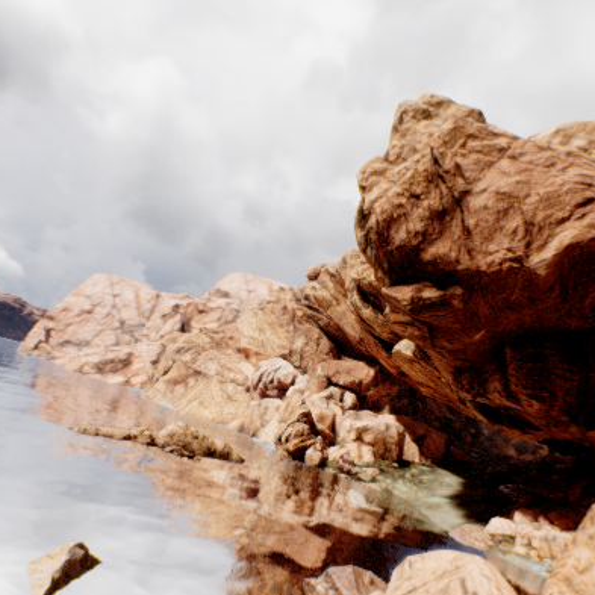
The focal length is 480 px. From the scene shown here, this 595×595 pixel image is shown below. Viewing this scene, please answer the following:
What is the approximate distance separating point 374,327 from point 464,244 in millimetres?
29915

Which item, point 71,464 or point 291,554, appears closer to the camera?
point 291,554

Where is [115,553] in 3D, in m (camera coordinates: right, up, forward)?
(-7.44, -10.49, 18.35)

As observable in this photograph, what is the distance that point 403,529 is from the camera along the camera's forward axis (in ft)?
125

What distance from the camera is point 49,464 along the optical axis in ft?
92.9

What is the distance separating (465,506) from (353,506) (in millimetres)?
16073

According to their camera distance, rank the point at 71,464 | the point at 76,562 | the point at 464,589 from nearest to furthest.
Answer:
the point at 464,589, the point at 76,562, the point at 71,464

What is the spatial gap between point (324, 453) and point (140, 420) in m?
24.4

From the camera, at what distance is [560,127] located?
4846 centimetres

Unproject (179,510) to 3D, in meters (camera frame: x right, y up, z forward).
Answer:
(-6.79, -12.31, 26.20)

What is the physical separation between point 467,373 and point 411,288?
1162 centimetres

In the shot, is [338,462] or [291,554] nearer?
[291,554]

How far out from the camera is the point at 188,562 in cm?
1944

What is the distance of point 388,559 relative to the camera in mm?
28211

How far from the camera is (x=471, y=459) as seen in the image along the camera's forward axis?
240 feet

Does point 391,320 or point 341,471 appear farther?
point 341,471

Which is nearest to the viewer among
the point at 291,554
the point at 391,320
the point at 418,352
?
the point at 291,554

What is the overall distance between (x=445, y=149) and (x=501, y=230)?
8.12 metres

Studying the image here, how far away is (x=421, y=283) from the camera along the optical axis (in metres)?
40.3

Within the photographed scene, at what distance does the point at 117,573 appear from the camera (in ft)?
54.7

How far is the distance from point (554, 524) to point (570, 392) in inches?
475

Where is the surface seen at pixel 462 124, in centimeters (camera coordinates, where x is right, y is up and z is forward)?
(1258, 1286, 3976)

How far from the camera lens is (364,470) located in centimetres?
6066
